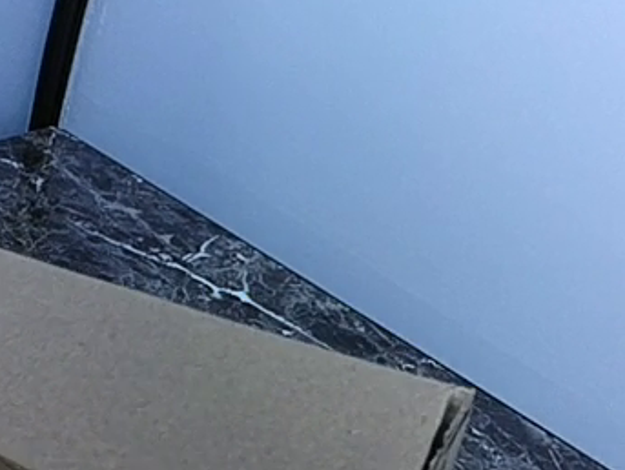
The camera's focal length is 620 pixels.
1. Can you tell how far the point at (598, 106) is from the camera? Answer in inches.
20.5 inches
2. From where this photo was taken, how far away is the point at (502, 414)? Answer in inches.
23.1 inches
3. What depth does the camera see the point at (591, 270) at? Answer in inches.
22.1 inches
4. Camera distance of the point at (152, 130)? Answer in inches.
28.4 inches
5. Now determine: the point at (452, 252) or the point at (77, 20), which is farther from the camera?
the point at (77, 20)
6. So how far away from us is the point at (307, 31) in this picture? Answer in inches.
24.2 inches
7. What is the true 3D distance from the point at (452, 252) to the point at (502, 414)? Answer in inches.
6.7 inches
